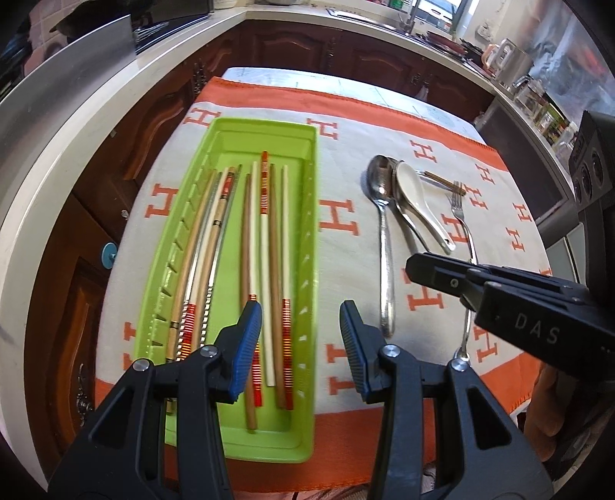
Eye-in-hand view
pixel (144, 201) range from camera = 0.207 m
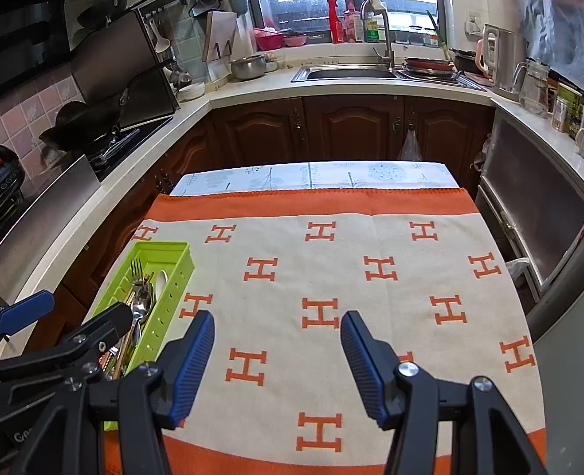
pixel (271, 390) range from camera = 0.263 m
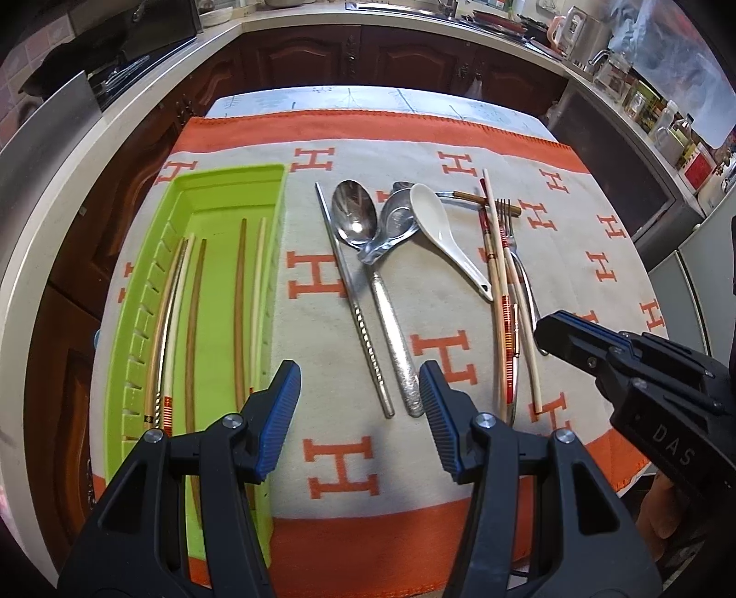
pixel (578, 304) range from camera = 0.233 m
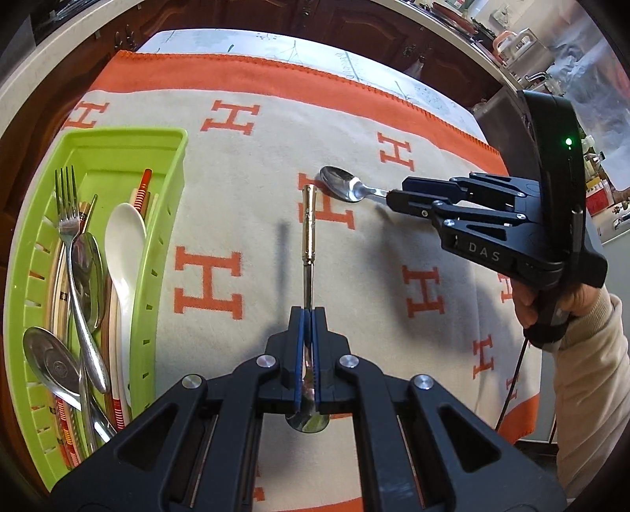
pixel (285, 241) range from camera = 0.171 m
